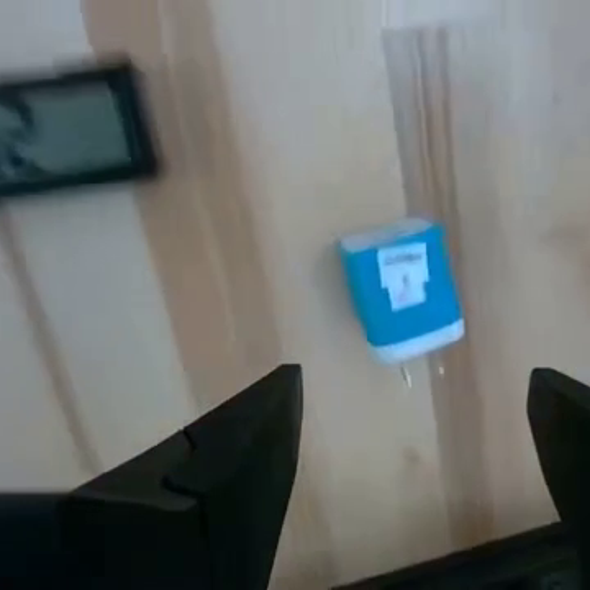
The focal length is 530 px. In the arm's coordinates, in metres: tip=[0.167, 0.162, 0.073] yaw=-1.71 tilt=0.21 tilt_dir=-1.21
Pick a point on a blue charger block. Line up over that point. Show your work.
Blue charger block: at (394, 256)
Where the gripper would land: (364, 308)
Error right in the picture ≈ 0.010 m
Error up in the picture ≈ 0.017 m
Picture right, in the arm's axes = (cos(yaw), sin(yaw)) = (cos(-1.71), sin(-1.71)) = (-0.139, -0.990)
Picture up, in the arm's axes = (-sin(yaw), cos(yaw)) = (0.990, -0.139)
Move = error right × picture right + error up × picture up = 0.010 × (-0.139, -0.990) + 0.017 × (0.990, -0.139) = (0.015, -0.012) m
New position = tip + move = (0.167, 0.162) + (0.015, -0.012) = (0.182, 0.150) m
Distance to move = √(0.015² + (-0.012)²) = 0.019 m
Lined up before the move (within 0.02 m)? 0.019 < 0.02, so yes
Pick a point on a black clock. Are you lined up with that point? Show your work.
Black clock: at (18, 136)
Where the gripper would land: (364, 308)
Error right in the picture ≈ -0.098 m
Error up in the picture ≈ 0.052 m
Picture right, in the arm's axes = (cos(yaw), sin(yaw)) = (cos(-1.71), sin(-1.71)) = (-0.139, -0.990)
Picture up, in the arm's axes = (-sin(yaw), cos(yaw)) = (0.990, -0.139)
Move = error right × picture right + error up × picture up = -0.098 × (-0.139, -0.990) + 0.052 × (0.990, -0.139) = (0.065, 0.090) m
New position = tip + move = (0.167, 0.162) + (0.065, 0.090) = (0.232, 0.252) m
Distance to move = √(0.065² + 0.090²) = 0.111 m
Lined up (within 0.02 m)? 0.111 ≥ 0.02, so no
